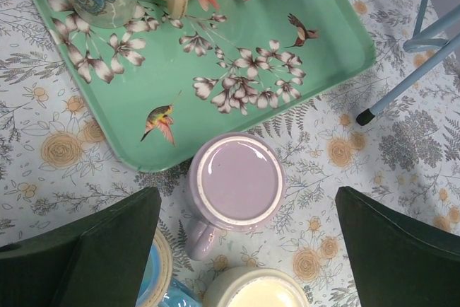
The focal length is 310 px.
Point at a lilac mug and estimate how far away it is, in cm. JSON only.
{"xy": [237, 170], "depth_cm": 31.1}
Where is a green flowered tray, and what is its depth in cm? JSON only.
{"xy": [216, 55], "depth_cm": 42.4}
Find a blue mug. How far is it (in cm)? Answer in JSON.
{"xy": [164, 293], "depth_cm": 23.5}
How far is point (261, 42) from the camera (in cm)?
45.5
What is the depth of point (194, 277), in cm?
34.9
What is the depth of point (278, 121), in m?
0.44
